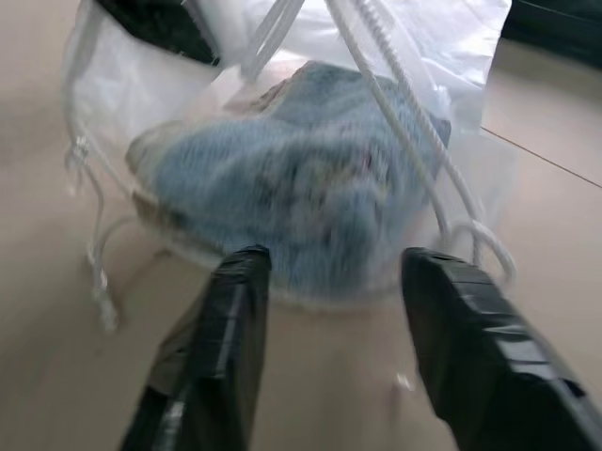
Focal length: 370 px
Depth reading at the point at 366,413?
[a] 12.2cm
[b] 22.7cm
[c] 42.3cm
[a]
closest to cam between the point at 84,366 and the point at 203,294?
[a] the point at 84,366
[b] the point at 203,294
[b]
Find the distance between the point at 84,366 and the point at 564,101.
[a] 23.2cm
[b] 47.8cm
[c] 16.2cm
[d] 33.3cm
[d]
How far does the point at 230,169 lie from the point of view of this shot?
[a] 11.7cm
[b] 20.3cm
[a]
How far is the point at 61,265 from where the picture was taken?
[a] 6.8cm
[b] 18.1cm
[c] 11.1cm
[b]
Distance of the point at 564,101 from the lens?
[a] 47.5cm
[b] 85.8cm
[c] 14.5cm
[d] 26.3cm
[d]
